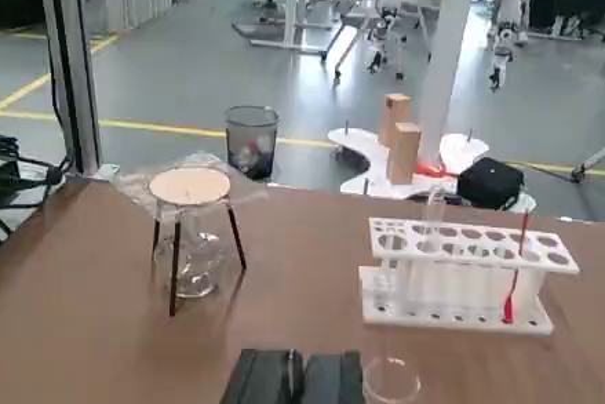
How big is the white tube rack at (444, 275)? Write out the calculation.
Physical span ~ 21.4 cm
Opposite edges: (360, 269), (541, 282)
Apparent span = sqrt((541 - 360)**2 + (282 - 269)**2) = 181 px
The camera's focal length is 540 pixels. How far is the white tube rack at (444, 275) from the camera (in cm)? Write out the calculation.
Distance from the camera = focal length * physical span / apparent span = 540 * 21.4 / 181 = 63.8 cm
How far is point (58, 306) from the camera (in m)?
0.565
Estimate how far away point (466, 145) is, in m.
2.786
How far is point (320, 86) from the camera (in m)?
3.829
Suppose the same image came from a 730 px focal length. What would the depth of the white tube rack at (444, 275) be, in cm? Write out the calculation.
Distance from the camera = focal length * physical span / apparent span = 730 * 21.4 / 181 = 86.3 cm
